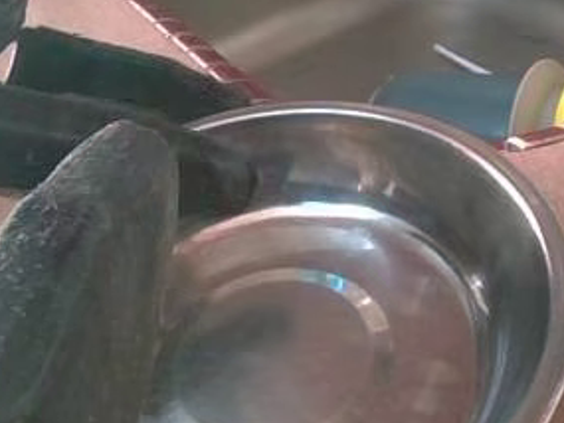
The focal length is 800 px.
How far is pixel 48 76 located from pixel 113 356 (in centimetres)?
18.7

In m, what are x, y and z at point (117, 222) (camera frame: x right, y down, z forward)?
(-0.016, 0.001, 0.079)

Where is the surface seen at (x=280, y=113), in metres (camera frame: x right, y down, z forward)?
(-0.001, -0.029, 0.231)

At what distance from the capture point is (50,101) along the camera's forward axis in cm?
20.2

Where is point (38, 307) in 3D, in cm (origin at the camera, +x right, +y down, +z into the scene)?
(-1.9, 0.8, 6.6)

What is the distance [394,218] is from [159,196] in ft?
0.463

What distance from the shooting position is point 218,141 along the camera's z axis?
9.27 inches

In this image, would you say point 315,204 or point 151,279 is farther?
point 315,204

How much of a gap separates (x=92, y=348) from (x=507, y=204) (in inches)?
5.65

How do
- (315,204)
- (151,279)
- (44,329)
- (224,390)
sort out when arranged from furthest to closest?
(315,204) → (224,390) → (151,279) → (44,329)

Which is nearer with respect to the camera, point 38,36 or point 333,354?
point 333,354

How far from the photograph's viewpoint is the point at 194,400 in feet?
0.679

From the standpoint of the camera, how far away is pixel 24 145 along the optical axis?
19.8 cm

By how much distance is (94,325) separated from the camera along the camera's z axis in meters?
0.071

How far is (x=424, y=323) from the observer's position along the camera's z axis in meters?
0.209

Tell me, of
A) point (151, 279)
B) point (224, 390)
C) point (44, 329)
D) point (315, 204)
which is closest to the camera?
point (44, 329)

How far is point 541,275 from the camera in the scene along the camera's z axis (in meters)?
0.177

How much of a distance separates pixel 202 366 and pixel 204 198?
4.4 cm

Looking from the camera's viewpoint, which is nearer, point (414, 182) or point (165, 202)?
point (165, 202)

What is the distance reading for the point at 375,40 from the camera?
0.639 m

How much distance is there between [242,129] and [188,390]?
0.075m

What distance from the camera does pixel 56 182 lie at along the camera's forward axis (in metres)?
0.083

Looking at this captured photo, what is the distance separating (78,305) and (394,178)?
0.537 ft
